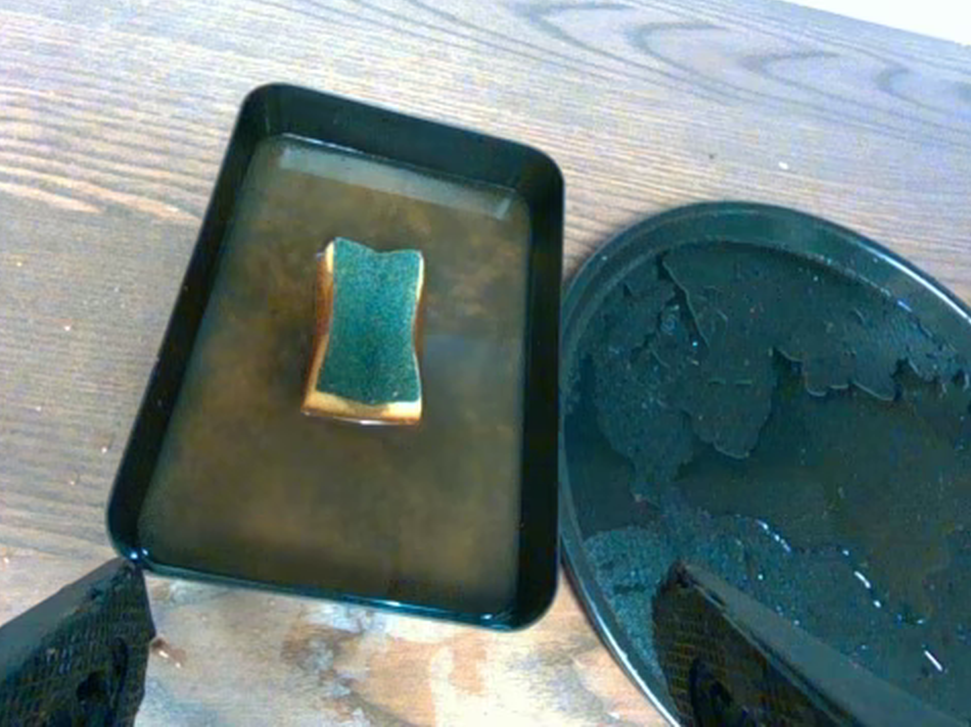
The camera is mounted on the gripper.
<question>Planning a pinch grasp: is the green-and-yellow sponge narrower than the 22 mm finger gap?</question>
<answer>nope</answer>
